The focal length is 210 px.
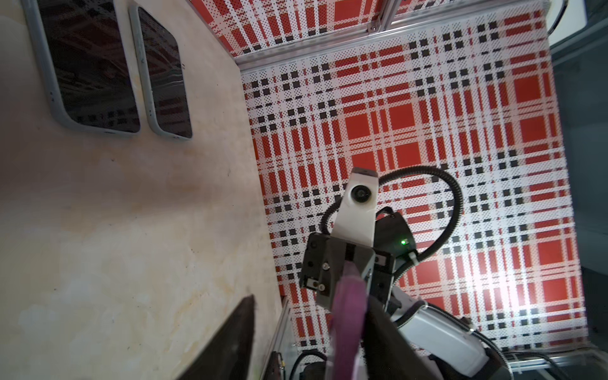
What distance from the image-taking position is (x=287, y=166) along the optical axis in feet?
2.33

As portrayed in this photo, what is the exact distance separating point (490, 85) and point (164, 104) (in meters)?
0.85

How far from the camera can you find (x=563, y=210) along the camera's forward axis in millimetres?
654

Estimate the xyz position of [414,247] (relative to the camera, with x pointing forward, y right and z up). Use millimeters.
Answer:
(299, 147, -77)

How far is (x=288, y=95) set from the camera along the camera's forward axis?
69.8 centimetres

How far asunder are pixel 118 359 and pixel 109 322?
3.1 centimetres

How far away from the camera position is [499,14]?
0.65 m

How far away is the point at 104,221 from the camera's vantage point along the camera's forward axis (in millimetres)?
190

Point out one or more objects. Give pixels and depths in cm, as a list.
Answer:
- purple phone (349, 315): 6.9 cm

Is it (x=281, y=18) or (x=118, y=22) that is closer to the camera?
(x=118, y=22)

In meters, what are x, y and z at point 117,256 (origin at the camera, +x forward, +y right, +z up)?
(0.196, -0.176, -0.059)

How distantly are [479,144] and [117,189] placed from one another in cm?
85.6

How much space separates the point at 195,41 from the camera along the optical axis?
0.41 metres

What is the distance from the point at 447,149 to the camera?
0.67 meters

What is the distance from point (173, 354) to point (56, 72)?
0.885 feet

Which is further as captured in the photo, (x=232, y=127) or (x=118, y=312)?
(x=232, y=127)

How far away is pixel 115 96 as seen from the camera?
21.0 cm

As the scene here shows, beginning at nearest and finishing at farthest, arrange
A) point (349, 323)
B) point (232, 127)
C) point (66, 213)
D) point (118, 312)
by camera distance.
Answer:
point (349, 323), point (66, 213), point (118, 312), point (232, 127)
